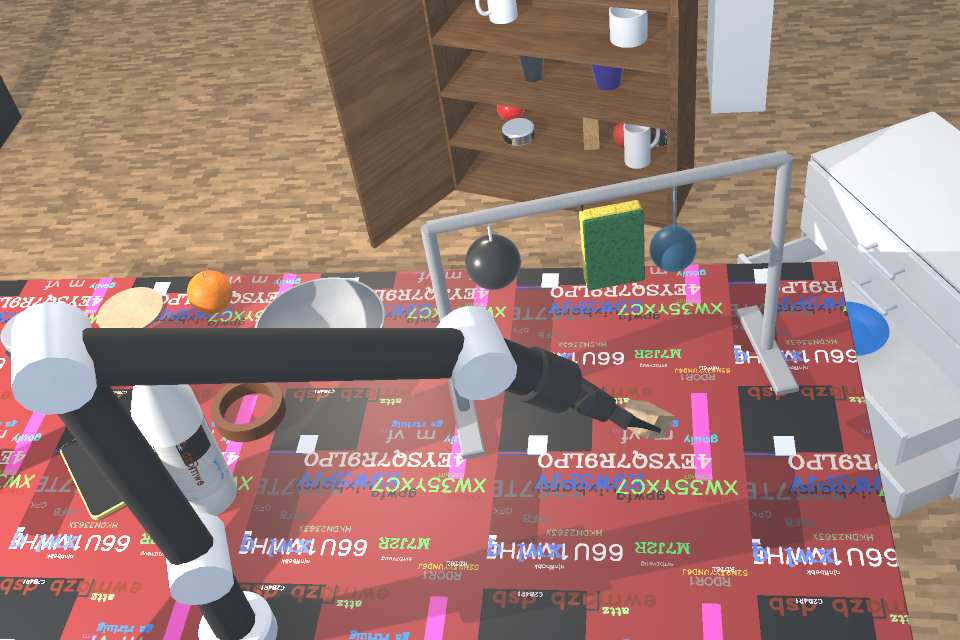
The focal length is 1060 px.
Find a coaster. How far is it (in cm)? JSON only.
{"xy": [131, 309], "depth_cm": 167.9}
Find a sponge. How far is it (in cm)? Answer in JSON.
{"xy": [613, 245], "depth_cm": 125.1}
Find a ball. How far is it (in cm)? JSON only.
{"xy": [493, 262], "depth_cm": 123.6}
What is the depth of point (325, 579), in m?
1.291
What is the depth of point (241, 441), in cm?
146.1
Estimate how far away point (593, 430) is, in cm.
140.2
